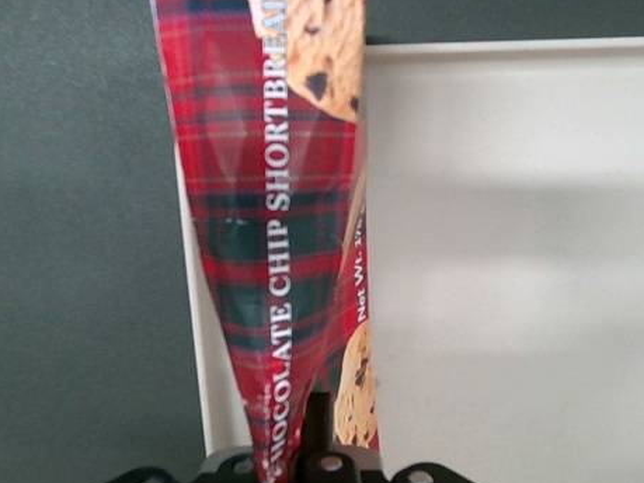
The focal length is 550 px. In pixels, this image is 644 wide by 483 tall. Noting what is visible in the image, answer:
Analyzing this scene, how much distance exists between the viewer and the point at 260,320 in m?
0.097

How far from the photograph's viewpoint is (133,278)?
0.705 feet

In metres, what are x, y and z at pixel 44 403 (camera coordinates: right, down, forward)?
(-0.114, 0.067, 0.225)

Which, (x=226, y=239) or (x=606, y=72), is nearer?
(x=226, y=239)

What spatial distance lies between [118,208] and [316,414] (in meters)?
0.118

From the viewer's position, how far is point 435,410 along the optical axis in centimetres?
22.1

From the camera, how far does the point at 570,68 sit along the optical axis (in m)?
0.195

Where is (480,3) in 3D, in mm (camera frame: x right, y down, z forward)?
(57, -85, 193)

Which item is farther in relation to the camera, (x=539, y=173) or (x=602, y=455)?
(x=602, y=455)

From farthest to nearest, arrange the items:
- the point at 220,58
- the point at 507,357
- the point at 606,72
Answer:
the point at 507,357 > the point at 606,72 > the point at 220,58

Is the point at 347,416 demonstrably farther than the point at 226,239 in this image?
Yes

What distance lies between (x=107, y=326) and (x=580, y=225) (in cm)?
19.0

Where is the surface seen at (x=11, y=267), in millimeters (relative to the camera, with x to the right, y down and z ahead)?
(-121, 10, 214)

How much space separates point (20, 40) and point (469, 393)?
0.217 meters

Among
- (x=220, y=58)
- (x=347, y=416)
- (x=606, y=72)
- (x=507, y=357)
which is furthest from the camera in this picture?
(x=507, y=357)

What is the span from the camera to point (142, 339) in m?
0.220

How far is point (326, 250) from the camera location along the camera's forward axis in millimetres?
99

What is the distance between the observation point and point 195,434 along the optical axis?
22.7 cm

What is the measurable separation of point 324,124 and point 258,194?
0.016 meters

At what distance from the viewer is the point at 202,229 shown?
97 mm

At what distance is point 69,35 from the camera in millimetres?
198

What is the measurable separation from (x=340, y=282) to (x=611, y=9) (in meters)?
0.145

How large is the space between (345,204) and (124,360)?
158 millimetres
